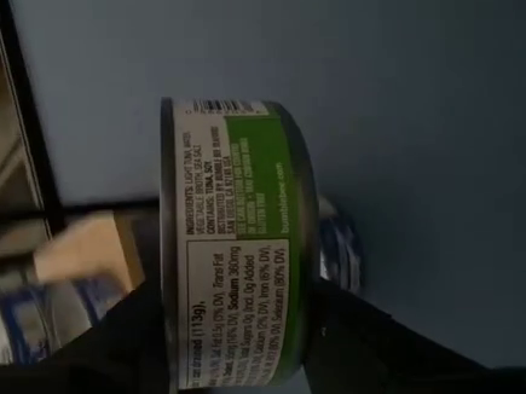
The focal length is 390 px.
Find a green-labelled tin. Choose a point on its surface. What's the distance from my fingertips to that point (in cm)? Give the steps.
Where the fingertips would meet: pixel (242, 289), depth ≈ 11.0 cm
Green-labelled tin: pixel (238, 242), depth ≈ 8.2 cm
Ahead = object depth − fingertip depth = 8.2 − 11.0 = -2.8 cm
Right of the fingertips ≈ -0.3 cm
Down from the fingertips ≈ -1.5 cm
Distance = √(ahead² + right² + down²) = √((-2.8)² + (-0.3)² + (-1.5)²) = 3.2 cm
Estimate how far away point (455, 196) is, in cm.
15.3
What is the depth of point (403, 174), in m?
0.167
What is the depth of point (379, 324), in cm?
7.3
